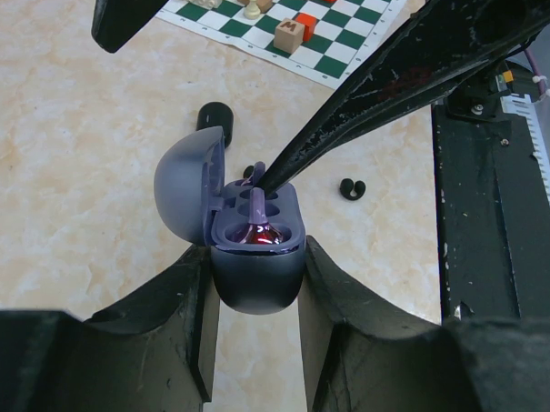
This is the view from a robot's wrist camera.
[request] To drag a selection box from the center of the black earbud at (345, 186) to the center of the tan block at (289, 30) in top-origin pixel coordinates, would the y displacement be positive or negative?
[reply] Negative
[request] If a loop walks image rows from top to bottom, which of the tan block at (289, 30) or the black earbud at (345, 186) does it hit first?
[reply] The tan block
